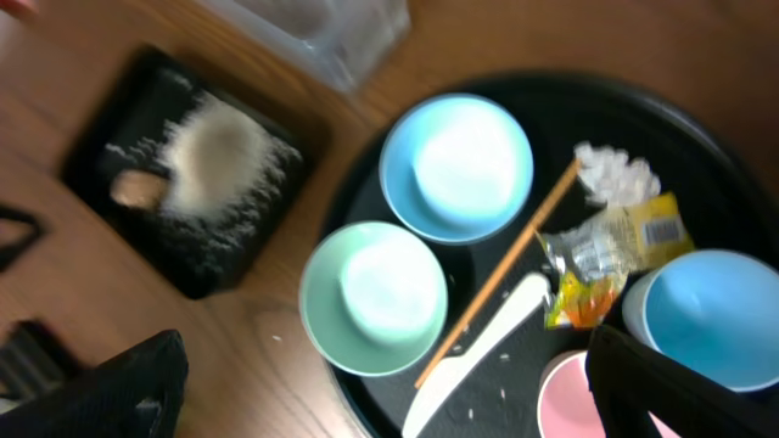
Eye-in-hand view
In standard image coordinates, is the x value of the blue cup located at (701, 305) greater than half the image width?

yes

Tapping the blue cup on its left edge sends it which way, away from the centre or toward the centre of the image?

away from the centre

Which side of centre would the round tray located at (572, 108) appear on in a copy of this photo wrongly mirrored left-to-right once, right or left?

left

